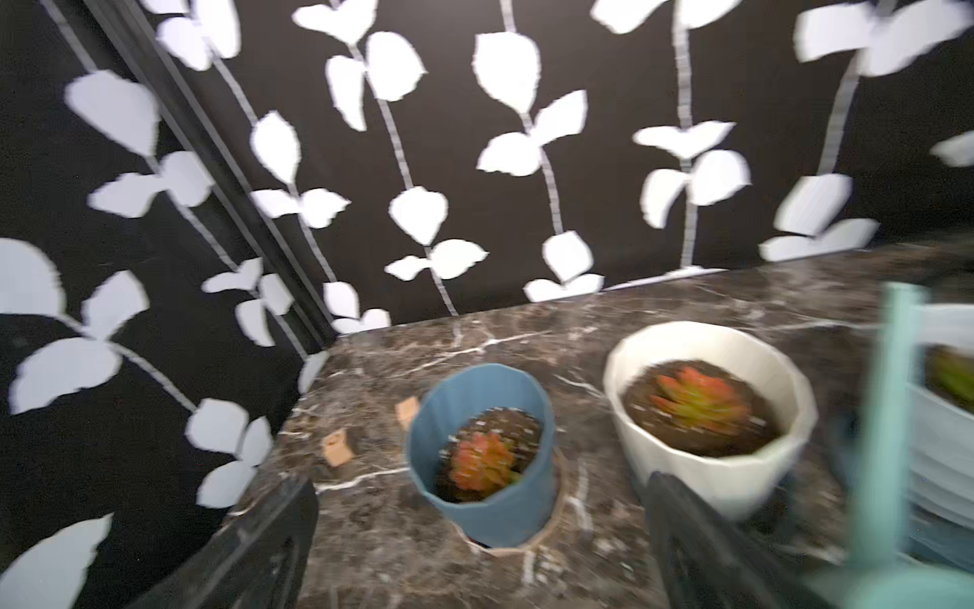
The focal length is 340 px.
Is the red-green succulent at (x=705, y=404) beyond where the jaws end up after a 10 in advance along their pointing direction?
No

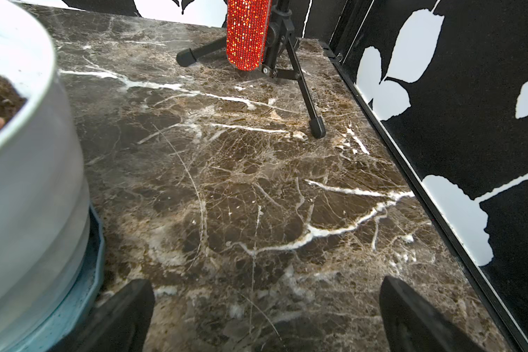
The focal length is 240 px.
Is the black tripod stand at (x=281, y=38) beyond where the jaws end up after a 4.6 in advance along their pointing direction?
Yes

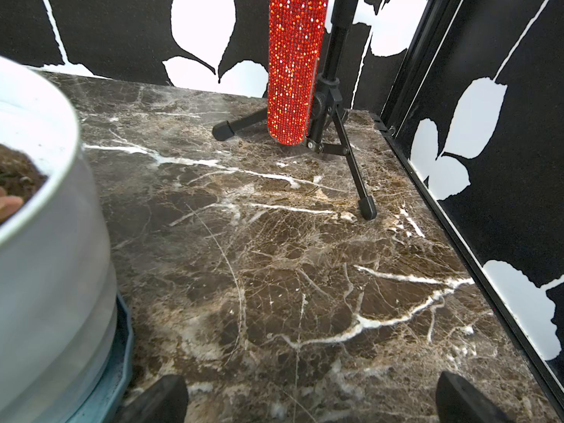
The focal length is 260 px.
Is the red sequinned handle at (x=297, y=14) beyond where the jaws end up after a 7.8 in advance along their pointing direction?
No

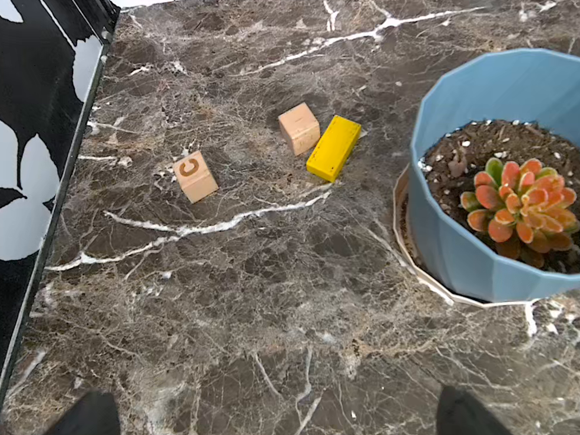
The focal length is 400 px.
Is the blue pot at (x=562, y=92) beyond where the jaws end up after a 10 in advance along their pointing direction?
No

